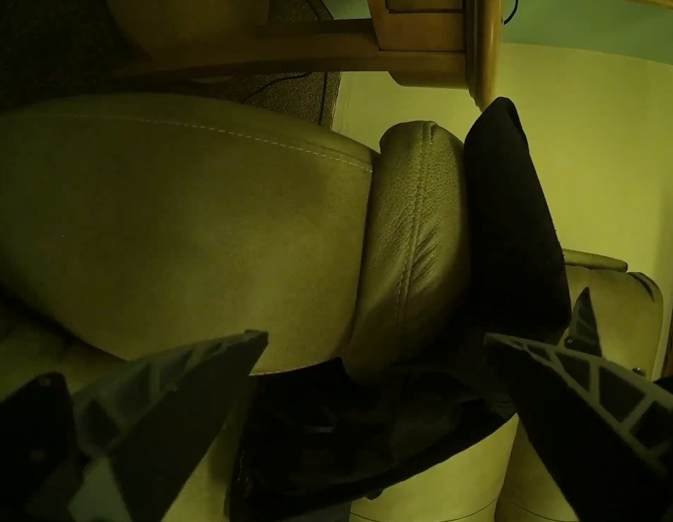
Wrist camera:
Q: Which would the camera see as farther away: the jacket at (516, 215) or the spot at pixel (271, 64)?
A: The spot at pixel (271, 64), it's more distant.
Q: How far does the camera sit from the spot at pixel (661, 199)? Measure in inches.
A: That's 36.2 in.
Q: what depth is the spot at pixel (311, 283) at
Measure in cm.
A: Estimated at 18.9 cm.
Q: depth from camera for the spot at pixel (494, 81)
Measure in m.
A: 0.346 m, roughly.
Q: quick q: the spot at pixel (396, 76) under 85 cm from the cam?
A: Yes.
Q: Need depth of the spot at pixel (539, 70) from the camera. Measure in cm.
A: Maybe 105.4 cm.
